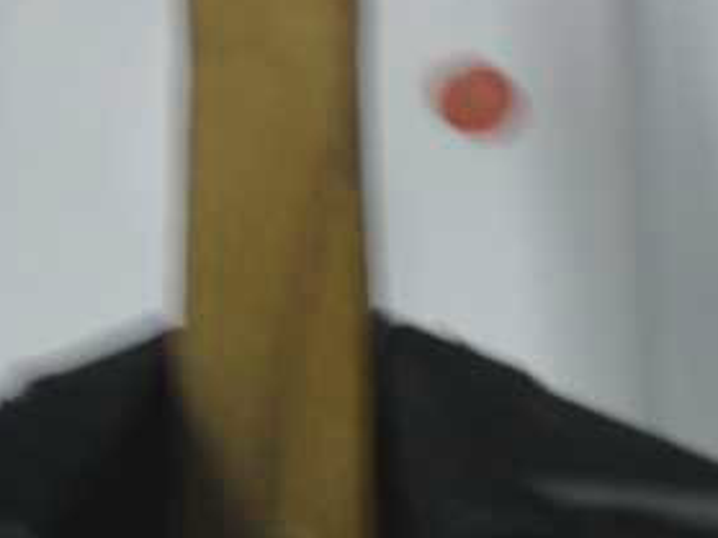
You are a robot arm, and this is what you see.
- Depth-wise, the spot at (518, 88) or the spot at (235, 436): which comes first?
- the spot at (235, 436)
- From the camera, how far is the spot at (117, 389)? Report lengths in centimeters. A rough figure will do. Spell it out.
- twelve centimetres
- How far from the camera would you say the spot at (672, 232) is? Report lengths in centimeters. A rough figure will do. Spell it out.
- thirty-six centimetres
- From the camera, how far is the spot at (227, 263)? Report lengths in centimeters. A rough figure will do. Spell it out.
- fourteen centimetres
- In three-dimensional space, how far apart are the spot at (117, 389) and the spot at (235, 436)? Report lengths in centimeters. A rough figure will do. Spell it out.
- two centimetres
